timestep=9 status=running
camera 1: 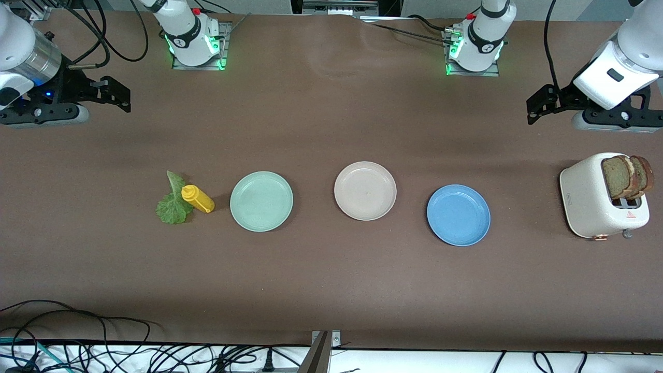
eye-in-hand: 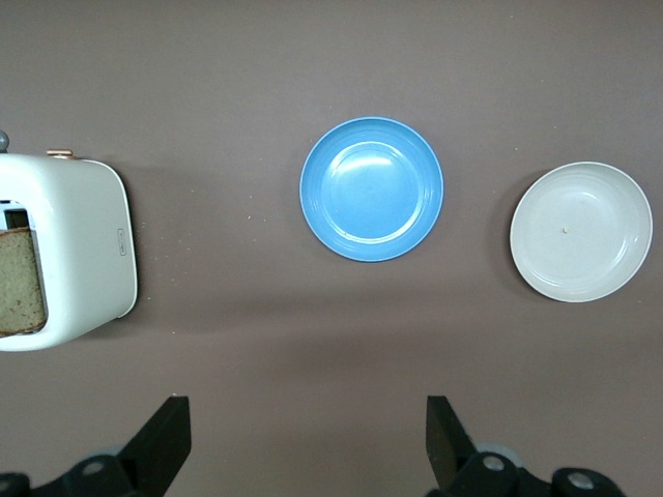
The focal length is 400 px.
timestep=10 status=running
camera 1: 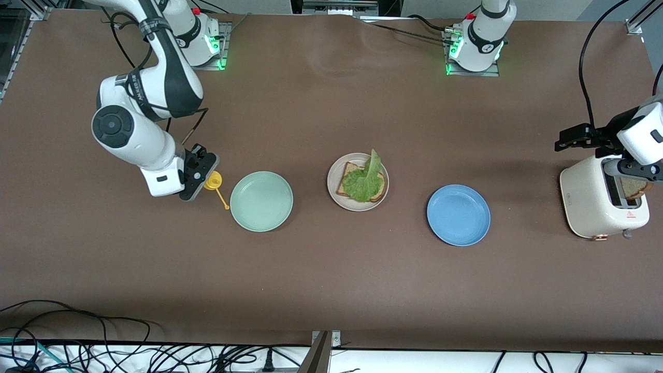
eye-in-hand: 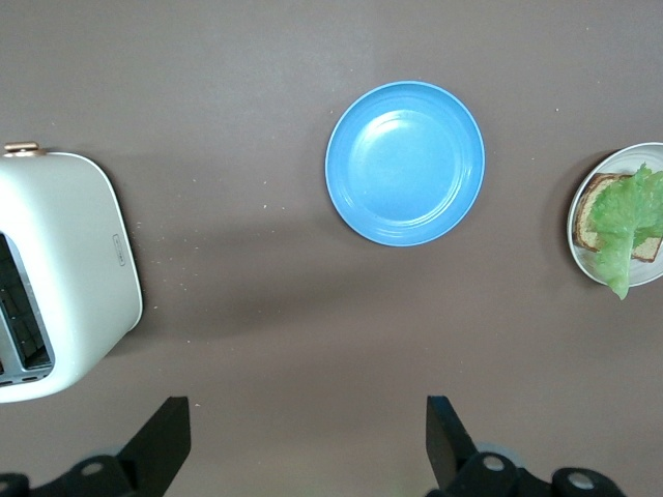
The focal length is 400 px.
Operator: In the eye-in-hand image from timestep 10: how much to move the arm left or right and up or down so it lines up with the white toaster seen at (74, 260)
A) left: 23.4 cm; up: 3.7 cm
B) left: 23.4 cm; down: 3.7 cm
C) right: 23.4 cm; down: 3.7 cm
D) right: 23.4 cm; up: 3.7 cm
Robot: A)
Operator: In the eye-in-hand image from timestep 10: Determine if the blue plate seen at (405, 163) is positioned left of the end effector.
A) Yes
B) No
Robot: B)
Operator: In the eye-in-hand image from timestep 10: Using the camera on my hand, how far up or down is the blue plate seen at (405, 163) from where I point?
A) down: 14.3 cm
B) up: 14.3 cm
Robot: B)
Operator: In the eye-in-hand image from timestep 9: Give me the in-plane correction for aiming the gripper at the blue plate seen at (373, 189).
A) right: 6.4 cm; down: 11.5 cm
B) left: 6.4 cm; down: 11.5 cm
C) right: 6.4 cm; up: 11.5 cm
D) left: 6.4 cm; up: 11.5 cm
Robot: C)
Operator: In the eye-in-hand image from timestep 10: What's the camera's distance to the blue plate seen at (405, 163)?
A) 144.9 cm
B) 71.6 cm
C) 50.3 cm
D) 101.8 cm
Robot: C)
